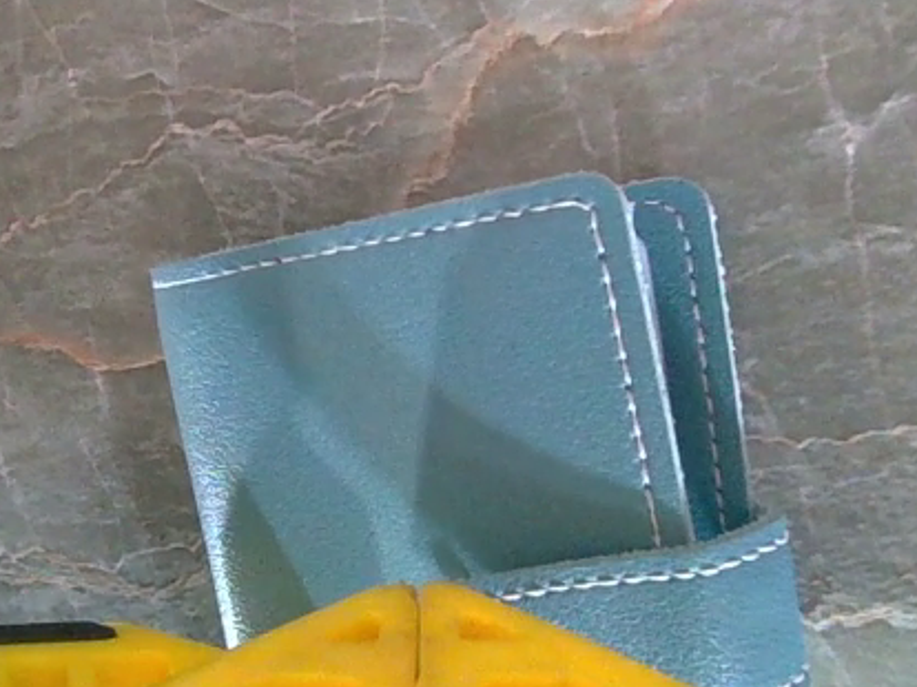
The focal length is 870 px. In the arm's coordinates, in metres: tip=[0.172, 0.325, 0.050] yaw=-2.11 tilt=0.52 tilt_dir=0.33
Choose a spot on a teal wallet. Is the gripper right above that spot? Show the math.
Teal wallet: pixel (481, 388)
Spot straight below the gripper: (481, 566)
Offset right in the picture ≈ -0.001 m
Offset up in the picture ≈ 0.023 m
Picture right, in the arm's axes = (cos(yaw), sin(yaw)) = (cos(-2.11), sin(-2.11)) = (-0.513, -0.858)
Picture up, in the arm's axes = (-sin(yaw), cos(yaw)) = (0.858, -0.513)
Move = offset right × picture right + offset up × picture up = -0.001 × (-0.513, -0.858) + 0.023 × (0.858, -0.513) = (0.020, -0.011) m
Goal = tip + move = (0.172, 0.325) + (0.020, -0.011) = (0.192, 0.314) m
Length of the move = √(0.020² + (-0.011)²) = 0.023 m
Lined up (within 0.02 m)? 0.023 ≥ 0.02, so no
